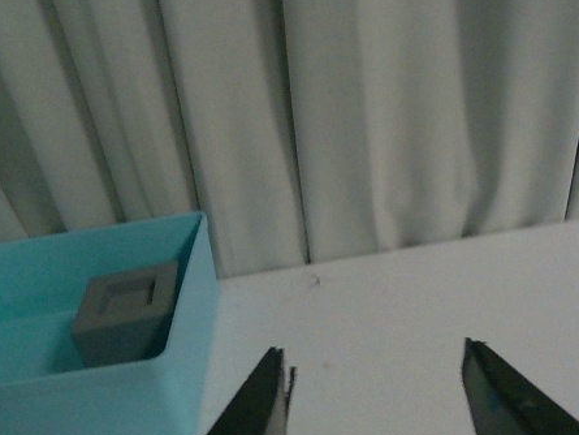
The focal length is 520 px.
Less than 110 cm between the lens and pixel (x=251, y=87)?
yes
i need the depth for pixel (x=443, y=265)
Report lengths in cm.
59.2 cm
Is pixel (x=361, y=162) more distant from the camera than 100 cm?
no
